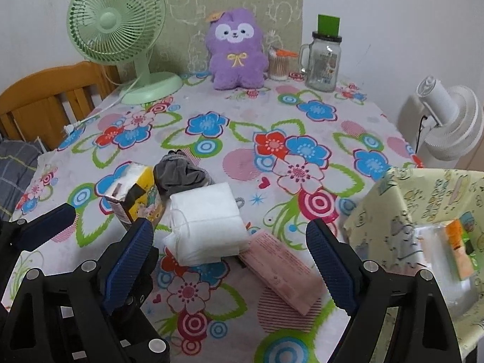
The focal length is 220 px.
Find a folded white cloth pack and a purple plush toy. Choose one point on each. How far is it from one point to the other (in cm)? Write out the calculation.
Folded white cloth pack: pixel (207, 223), depth ≈ 19.7 cm
Purple plush toy: pixel (236, 48), depth ≈ 44.7 cm
Difference in the image plane ≈ 31.7 cm
Depth difference = 44.7 - 19.7 = 25.0 cm
Distance = √(difference in the image plane² + depth difference²) = √(31.7² + 25.0²) = 40.4 cm
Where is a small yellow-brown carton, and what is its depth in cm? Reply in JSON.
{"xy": [134, 192], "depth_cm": 18.3}
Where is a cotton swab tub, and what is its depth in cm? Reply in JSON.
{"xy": [278, 64], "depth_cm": 50.4}
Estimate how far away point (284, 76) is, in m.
0.529
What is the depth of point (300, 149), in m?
0.319
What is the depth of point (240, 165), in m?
0.298
